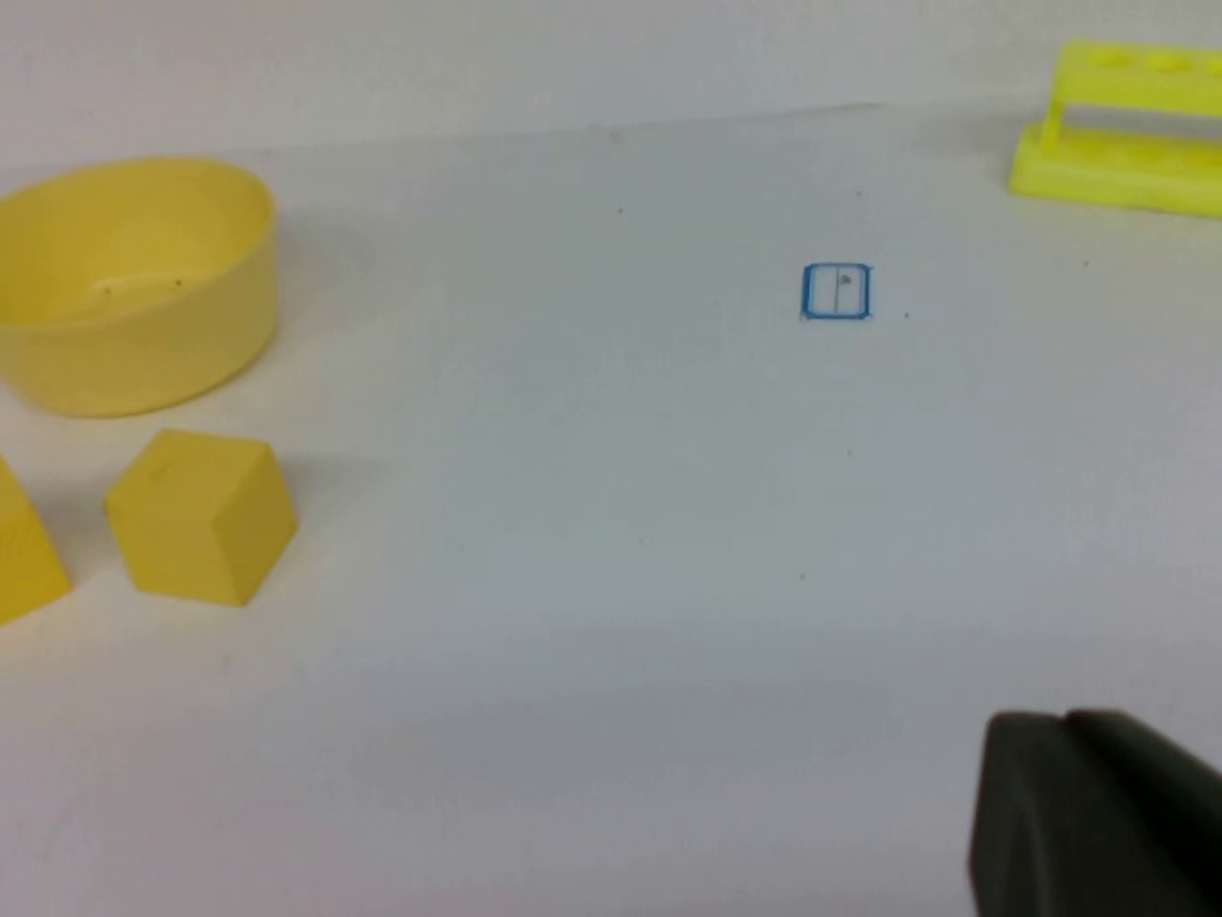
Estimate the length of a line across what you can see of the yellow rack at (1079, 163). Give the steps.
Actual span ≈ 6.9 cm
Opposite edges: (1115, 204), (1130, 46)
Span in the image = √((1130 − 1115)² + (204 − 46)²) = 159 px
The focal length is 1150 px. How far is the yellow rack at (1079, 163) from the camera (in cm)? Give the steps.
Distance = focal length × actual span ÷ span in the image = 1150 × 6.9 ÷ 159 = 49.9 cm
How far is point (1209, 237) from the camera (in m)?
0.485
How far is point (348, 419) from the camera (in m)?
0.431
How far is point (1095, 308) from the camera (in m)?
0.452
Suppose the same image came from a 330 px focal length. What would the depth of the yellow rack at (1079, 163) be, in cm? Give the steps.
Distance = focal length × actual span ÷ span in the image = 330 × 6.9 ÷ 159 = 14.3 cm
